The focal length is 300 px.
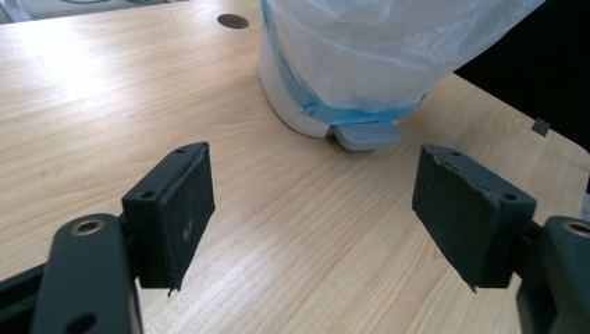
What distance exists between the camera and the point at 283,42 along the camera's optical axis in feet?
0.839

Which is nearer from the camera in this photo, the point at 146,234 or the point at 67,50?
the point at 146,234

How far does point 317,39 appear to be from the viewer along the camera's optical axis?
225 mm

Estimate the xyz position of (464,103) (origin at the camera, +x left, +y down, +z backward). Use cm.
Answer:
(-25.6, -9.6, -45.4)

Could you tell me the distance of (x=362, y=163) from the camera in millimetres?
320

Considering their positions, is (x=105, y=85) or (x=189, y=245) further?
(x=105, y=85)

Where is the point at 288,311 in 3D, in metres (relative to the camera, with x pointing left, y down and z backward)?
(0.004, 0.099, -0.208)

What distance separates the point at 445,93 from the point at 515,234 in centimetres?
44.8

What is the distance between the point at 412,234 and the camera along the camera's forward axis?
274 mm

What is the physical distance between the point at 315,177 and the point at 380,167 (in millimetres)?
78

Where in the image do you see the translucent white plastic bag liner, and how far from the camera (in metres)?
(388, 48), 0.221 metres

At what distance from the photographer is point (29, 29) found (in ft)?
1.141

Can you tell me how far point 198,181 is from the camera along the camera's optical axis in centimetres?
9.4

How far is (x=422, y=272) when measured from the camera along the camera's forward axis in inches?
9.85

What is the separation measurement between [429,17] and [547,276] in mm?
194

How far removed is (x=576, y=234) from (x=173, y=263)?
0.091 meters

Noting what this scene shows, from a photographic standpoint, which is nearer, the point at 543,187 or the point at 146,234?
the point at 146,234

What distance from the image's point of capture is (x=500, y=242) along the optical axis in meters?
0.073
